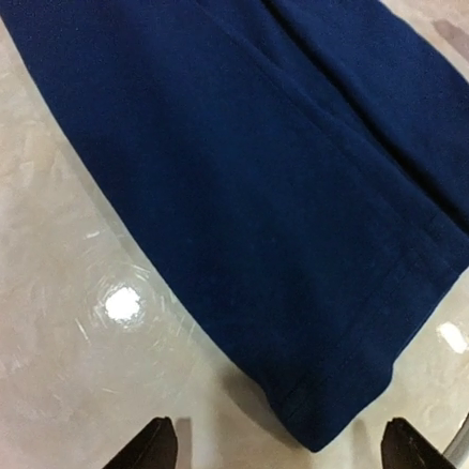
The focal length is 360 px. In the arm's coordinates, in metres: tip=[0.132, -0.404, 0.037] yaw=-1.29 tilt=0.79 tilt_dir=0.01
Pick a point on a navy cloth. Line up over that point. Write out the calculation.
Navy cloth: pixel (303, 166)
Spot straight below the gripper: (255, 423)
Offset right in the picture ~ 0.019 m
Offset up in the picture ~ 0.106 m
Picture right, in the arm's axes = (cos(yaw), sin(yaw)) = (cos(-1.29), sin(-1.29)) = (0.277, -0.961)
Picture up, in the arm's axes = (-sin(yaw), cos(yaw)) = (0.961, 0.277)
Move = offset right * picture right + offset up * picture up = 0.019 * (0.277, -0.961) + 0.106 * (0.961, 0.277) = (0.107, 0.011) m
Goal = tip + move = (0.132, -0.404) + (0.107, 0.011) = (0.239, -0.393) m
Distance to move = sqrt(0.107**2 + 0.011**2) = 0.108 m
Lined up to begin with (within 0.02 m)? 0.108 >= 0.02, so no
